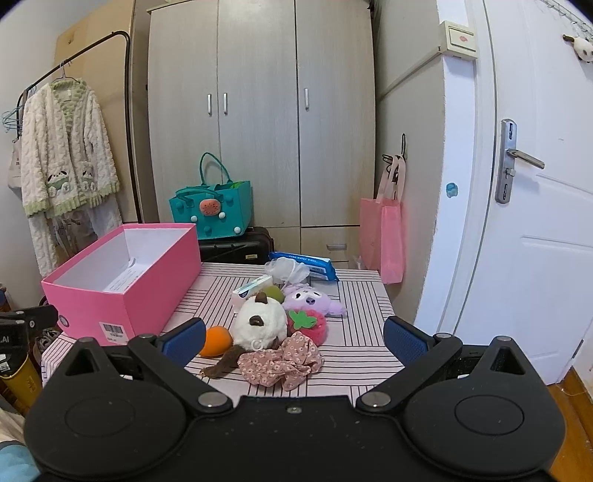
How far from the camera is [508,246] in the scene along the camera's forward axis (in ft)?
2.003

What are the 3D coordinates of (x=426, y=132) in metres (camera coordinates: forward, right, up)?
(0.646, 0.369, 0.346)

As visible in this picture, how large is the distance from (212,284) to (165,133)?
3.102 ft

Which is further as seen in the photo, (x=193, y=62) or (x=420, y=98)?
(x=193, y=62)

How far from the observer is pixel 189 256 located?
53.5 centimetres

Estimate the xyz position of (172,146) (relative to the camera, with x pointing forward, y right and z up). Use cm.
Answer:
(113.1, -56.5, 51.6)

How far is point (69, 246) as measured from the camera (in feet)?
4.569

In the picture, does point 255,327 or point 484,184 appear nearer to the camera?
point 255,327

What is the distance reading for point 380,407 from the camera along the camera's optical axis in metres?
0.054

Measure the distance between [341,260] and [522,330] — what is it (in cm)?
93.5

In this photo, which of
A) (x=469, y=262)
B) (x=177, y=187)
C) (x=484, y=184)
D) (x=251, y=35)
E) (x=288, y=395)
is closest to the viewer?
(x=288, y=395)

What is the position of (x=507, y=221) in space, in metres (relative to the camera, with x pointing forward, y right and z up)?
(0.585, 0.588, 0.097)

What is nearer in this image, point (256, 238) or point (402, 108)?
point (402, 108)

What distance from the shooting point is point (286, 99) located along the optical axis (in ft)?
3.516

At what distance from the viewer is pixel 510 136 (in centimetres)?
48.9

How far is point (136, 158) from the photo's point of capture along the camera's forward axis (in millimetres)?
1252

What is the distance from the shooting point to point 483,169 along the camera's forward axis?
0.550m

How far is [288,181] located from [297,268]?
0.825 m

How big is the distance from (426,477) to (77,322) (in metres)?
0.487

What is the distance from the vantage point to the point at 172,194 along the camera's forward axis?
1.225 m

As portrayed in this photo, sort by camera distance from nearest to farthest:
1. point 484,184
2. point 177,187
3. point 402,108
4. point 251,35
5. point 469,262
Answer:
point 484,184 → point 469,262 → point 402,108 → point 251,35 → point 177,187

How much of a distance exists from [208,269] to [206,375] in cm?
32.9

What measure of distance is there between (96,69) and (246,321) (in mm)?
1613
